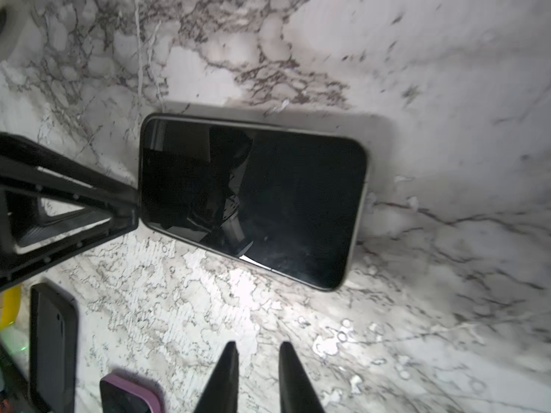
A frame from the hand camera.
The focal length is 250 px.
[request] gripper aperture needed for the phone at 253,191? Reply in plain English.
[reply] 7.2 cm or so.
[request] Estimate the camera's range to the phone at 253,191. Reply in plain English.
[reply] 13.7 cm or so.
